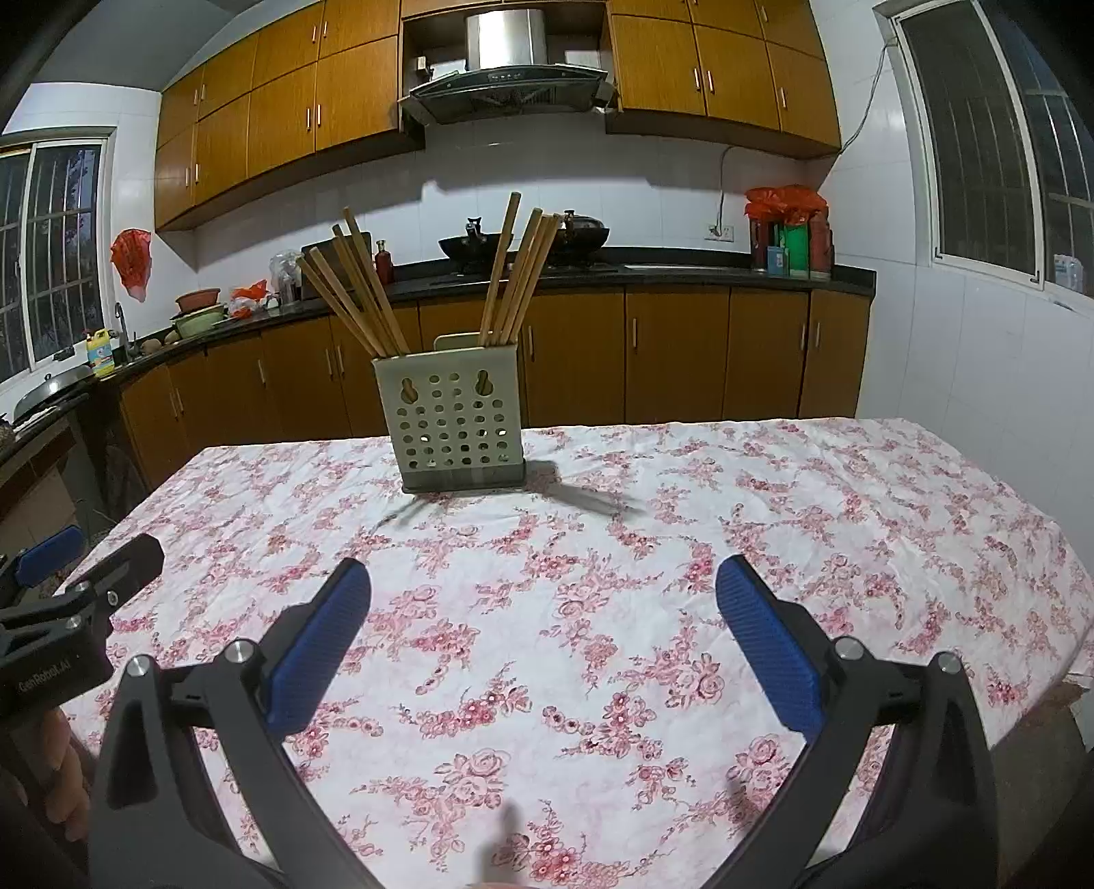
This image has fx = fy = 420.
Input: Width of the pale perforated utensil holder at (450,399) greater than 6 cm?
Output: Yep
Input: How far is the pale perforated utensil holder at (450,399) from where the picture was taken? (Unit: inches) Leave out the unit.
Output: 15.1
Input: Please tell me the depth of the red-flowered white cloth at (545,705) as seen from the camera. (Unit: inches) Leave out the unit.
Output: 8.1
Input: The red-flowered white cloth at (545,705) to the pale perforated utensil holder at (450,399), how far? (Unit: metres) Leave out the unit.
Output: 0.274
